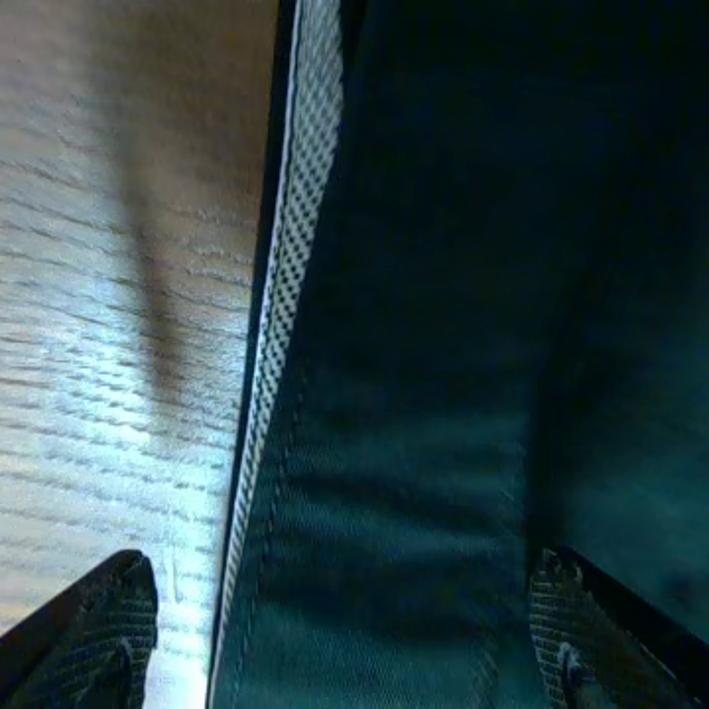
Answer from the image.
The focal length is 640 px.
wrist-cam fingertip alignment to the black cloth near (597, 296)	5cm to the right / 3cm up.
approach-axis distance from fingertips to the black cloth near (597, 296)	4cm.
